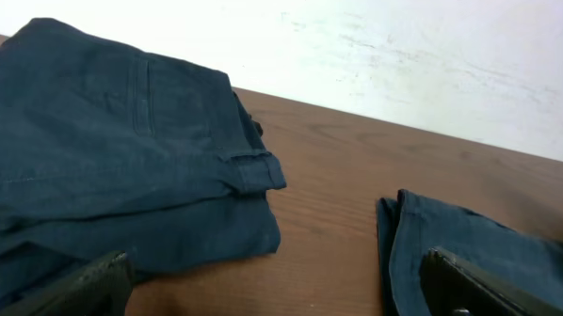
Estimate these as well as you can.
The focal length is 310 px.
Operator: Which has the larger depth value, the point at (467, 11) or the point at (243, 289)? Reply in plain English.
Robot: Ranking the point at (467, 11) and the point at (243, 289) by depth, the farther comes out as the point at (467, 11).
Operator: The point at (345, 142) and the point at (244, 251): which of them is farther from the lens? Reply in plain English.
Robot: Out of the point at (345, 142) and the point at (244, 251), the one further from the camera is the point at (345, 142).
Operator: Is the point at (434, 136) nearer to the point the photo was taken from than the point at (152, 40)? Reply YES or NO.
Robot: NO
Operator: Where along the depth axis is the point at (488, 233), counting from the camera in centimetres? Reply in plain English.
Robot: The camera sees the point at (488, 233) at a depth of 38.6 cm.
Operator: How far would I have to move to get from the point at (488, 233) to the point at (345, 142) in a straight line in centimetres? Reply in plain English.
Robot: The point at (345, 142) lies at a distance from the point at (488, 233) of about 24.3 cm.
